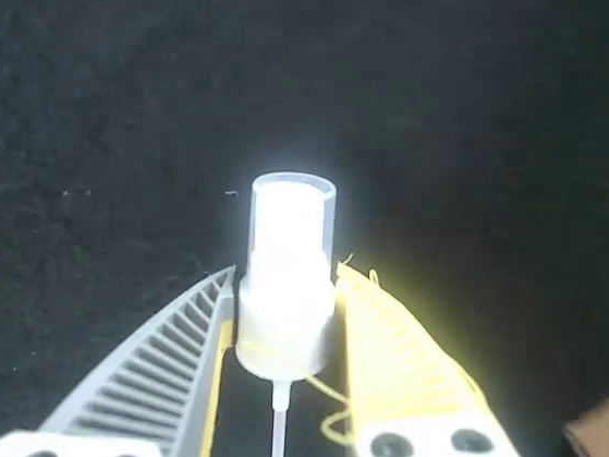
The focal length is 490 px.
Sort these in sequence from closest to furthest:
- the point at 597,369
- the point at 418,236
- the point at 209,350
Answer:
the point at 209,350, the point at 418,236, the point at 597,369

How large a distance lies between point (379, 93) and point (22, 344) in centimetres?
13.9

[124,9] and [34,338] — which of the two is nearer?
[124,9]

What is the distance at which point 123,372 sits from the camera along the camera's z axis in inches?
3.58

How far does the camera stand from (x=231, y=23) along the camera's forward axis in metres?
0.118

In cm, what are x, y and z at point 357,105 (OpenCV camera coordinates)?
(1.4, -3.2, 12.9)

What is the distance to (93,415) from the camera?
0.082 m

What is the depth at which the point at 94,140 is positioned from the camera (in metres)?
0.131

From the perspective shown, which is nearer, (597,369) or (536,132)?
(536,132)

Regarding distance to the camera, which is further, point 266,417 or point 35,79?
point 266,417

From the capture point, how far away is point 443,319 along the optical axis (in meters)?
0.163

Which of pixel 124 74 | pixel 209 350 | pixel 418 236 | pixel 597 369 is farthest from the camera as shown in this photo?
pixel 597 369

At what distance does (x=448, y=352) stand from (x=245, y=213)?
8.5 cm

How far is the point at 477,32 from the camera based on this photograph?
0.121 meters

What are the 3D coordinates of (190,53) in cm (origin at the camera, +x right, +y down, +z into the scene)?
(-2.8, -4.3, 12.1)

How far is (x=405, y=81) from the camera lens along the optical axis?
0.414ft

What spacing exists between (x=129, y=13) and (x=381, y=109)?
2.60 inches

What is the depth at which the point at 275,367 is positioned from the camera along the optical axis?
12.0 cm

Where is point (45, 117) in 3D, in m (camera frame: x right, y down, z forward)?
(-0.067, -0.029, 0.128)

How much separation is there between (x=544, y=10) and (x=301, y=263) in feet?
0.277

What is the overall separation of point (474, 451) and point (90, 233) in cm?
11.6

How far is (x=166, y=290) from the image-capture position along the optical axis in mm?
155

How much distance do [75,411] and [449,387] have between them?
0.064 m
